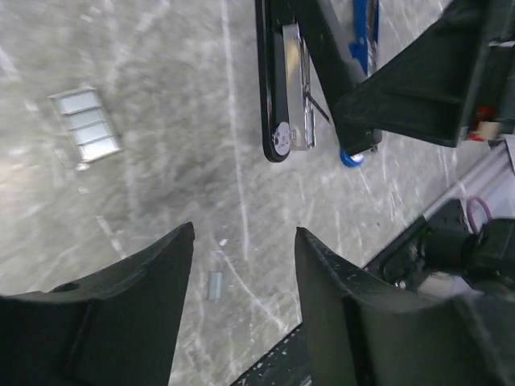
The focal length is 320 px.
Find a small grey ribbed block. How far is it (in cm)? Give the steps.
Pixel: (215, 277)
Edge pixels: (214, 299), (215, 272)
Apparent size = √((215 − 214)² + (299 − 272)²) = 27 px
Physical size ≈ 2.7 cm
Distance = focal length × physical size / apparent size = 320 × 2.7 / 27 = 32.0 cm
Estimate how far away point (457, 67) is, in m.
0.165
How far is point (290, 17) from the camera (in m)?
0.228
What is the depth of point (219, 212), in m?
0.313
